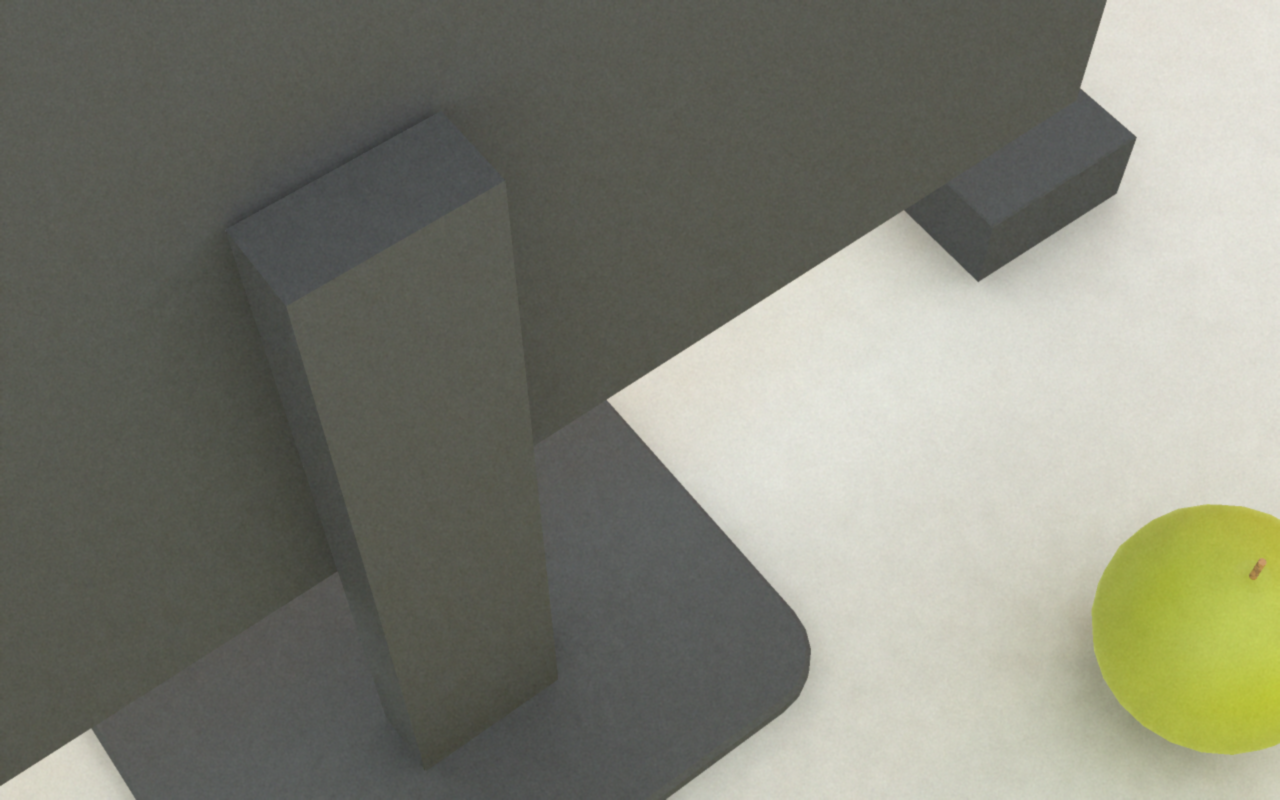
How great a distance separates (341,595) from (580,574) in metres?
0.085

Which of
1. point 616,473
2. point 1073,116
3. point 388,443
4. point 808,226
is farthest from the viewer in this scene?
point 1073,116

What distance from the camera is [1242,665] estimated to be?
21.48 inches

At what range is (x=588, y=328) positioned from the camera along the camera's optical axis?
19.80 inches

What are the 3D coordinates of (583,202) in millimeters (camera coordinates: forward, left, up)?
(455, 15, 51)

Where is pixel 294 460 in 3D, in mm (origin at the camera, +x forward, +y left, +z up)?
(454, 90, -16)

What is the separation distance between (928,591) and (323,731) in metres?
0.220

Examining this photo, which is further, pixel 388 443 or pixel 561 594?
pixel 561 594

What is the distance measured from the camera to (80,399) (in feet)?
1.256

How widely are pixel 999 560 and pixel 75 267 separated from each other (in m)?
0.389

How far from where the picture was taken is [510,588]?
528 mm

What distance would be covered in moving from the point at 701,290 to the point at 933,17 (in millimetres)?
105

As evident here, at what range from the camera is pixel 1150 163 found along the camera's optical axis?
74.2 centimetres

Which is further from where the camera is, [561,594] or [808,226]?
[561,594]

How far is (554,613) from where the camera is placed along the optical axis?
62.0 centimetres

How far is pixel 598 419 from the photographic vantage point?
66.3 centimetres

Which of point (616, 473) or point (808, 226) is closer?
point (808, 226)

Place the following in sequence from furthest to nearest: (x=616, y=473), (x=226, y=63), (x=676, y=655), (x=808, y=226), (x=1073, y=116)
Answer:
(x=1073, y=116)
(x=616, y=473)
(x=676, y=655)
(x=808, y=226)
(x=226, y=63)

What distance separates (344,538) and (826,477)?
0.248 m

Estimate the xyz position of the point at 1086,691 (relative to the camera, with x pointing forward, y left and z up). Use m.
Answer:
(0.614, -0.157, -0.102)

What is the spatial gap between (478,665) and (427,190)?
0.219 m

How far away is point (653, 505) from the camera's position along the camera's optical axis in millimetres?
643

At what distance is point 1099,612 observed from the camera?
58.2cm
